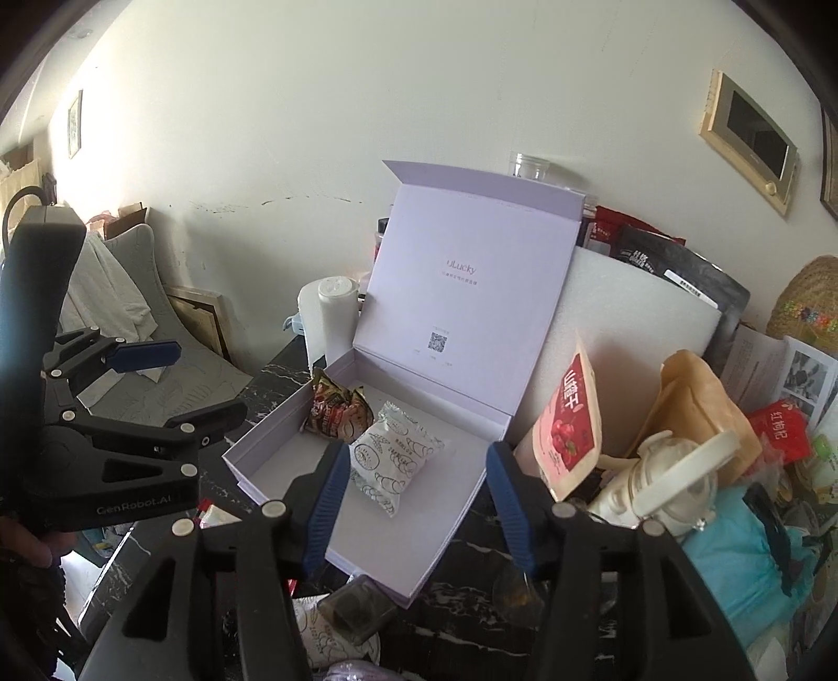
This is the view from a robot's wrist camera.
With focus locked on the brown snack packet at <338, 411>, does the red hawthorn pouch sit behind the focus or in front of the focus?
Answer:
In front of the focus
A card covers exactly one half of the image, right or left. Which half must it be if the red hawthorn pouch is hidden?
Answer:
Right
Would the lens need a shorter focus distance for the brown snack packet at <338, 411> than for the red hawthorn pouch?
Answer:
No
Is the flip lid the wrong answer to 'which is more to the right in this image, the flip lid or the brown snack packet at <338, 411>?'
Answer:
No
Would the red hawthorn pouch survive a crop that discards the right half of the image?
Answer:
No
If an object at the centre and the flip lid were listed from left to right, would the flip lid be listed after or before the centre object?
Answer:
After
